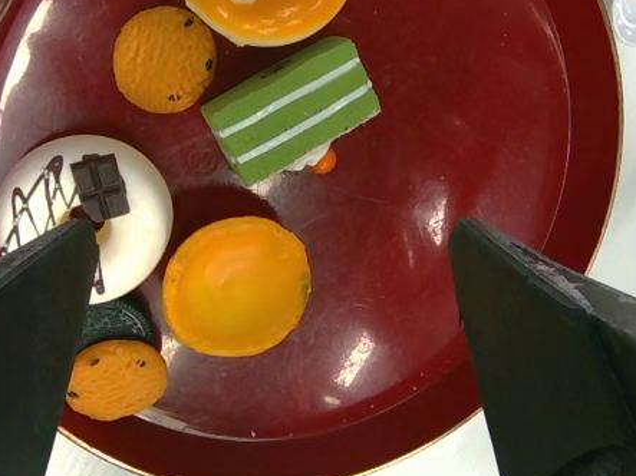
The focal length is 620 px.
Taking the red tray at [474, 22] as reference, the green striped cake appears on the left side in the photo.
For the red tray at [474, 22] versus the green striped cake in the camera frame, the vertical direction is up.
